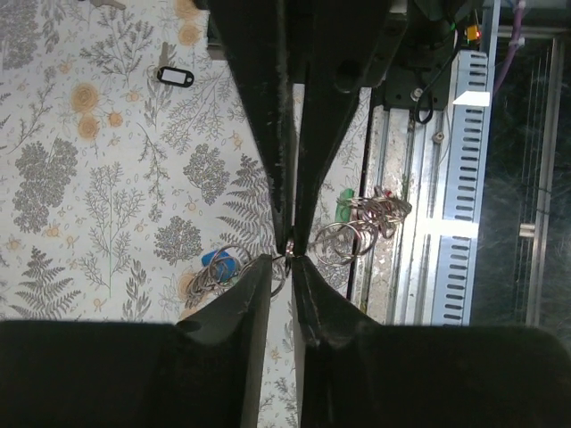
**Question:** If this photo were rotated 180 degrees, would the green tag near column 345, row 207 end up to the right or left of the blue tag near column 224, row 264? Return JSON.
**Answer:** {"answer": "left"}

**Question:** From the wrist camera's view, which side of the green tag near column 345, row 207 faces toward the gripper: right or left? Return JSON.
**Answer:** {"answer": "left"}

